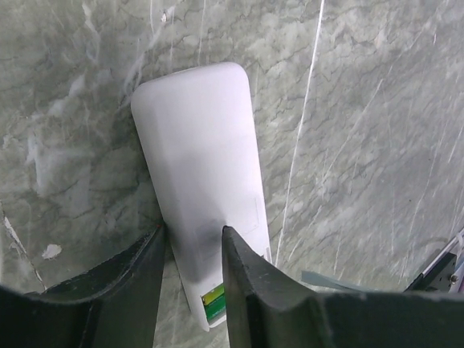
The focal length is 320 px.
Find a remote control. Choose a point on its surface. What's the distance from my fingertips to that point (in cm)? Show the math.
Where the fingertips would meet: at (193, 232), depth ≈ 14.9 cm
Remote control: at (199, 169), depth ≈ 13.6 cm
Forward = object depth − fingertip depth = 13.6 − 14.9 = -1.3 cm
Right of the fingertips ≈ 0.3 cm
Down from the fingertips ≈ -2.8 cm
Total distance = √(forward² + right² + down²) = √((-1.3)² + 0.3² + (-2.8)²) = 3.1 cm
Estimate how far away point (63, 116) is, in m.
0.116
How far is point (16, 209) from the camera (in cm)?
11.5
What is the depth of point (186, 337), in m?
0.183
